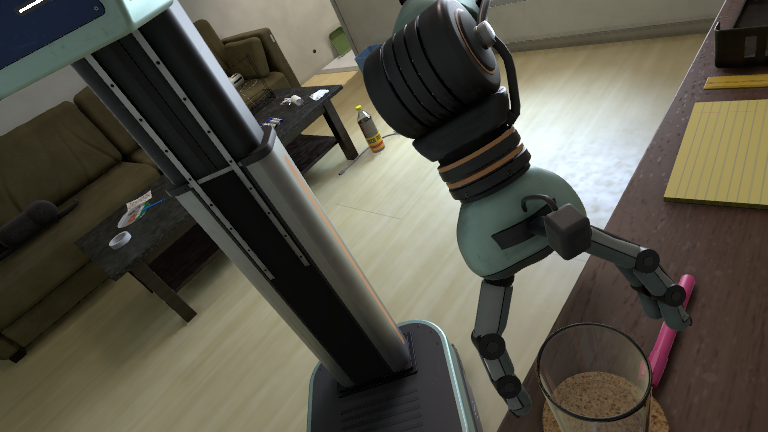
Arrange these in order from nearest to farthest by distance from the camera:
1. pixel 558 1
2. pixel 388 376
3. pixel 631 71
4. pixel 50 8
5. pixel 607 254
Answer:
pixel 607 254 → pixel 50 8 → pixel 388 376 → pixel 631 71 → pixel 558 1

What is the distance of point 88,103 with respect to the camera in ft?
9.686

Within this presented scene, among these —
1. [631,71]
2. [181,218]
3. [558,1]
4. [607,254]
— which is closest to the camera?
[607,254]

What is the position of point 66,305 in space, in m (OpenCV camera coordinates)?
(-1.885, 0.531, 2.589)

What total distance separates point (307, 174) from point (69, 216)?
146.6 cm

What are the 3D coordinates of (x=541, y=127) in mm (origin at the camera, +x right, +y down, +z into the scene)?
(786, -442, 2177)

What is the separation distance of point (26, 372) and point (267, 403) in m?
1.740

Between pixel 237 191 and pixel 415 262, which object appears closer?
pixel 237 191

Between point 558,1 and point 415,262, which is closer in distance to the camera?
point 415,262

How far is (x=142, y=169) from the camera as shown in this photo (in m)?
2.810

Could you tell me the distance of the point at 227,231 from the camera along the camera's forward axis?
0.824 metres

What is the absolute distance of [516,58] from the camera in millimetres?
2873

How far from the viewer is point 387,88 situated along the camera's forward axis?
0.277 m

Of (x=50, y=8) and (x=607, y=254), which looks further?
(x=50, y=8)

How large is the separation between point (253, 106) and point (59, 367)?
1815mm

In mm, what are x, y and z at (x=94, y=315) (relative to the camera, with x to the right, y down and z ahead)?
(-1694, 582, 2552)

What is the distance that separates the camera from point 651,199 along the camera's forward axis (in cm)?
54.8

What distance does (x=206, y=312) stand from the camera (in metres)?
2.135

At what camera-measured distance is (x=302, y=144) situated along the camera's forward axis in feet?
9.279

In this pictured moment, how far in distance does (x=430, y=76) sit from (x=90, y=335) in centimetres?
280.1

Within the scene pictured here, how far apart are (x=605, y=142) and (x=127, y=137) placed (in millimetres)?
3065

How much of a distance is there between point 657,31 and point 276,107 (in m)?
2.164

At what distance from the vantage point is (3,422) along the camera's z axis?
2.123 m
